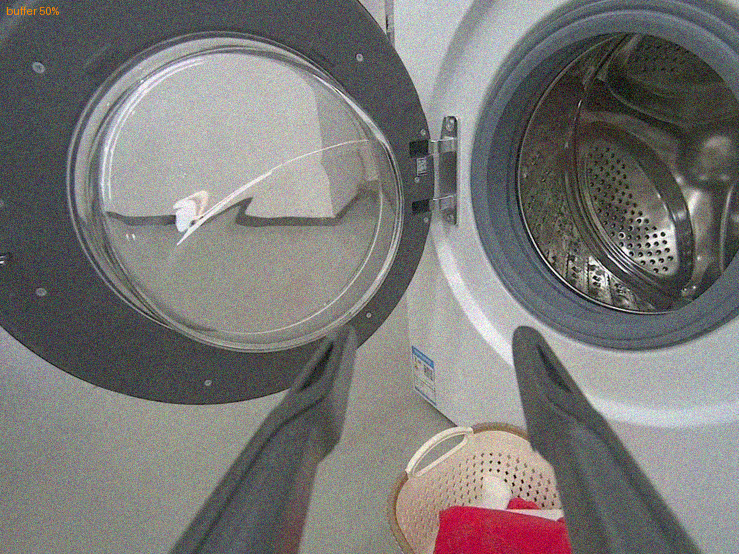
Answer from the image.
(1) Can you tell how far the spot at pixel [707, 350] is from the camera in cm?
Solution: 32.0 cm.
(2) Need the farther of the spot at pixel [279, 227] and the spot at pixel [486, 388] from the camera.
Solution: The spot at pixel [486, 388].
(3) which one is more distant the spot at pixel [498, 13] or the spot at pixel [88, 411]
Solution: The spot at pixel [88, 411].
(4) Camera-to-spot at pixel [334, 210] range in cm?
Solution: 47.2 cm.
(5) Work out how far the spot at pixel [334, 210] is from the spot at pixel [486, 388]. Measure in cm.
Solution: 34.2 cm.
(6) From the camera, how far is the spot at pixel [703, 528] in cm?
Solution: 34.6 cm.
